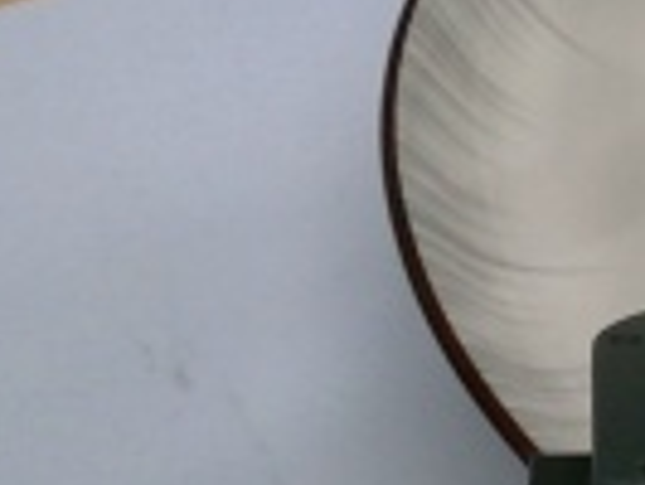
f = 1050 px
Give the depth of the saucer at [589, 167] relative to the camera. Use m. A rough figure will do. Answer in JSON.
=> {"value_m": 0.16}
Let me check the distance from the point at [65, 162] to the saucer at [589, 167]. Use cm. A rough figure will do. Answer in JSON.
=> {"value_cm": 9}
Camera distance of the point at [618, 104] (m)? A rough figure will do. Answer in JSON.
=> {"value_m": 0.17}
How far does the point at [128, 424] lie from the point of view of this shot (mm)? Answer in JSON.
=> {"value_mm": 163}
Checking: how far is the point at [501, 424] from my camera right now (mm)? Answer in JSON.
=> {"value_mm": 101}
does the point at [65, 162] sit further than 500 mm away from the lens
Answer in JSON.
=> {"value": false}
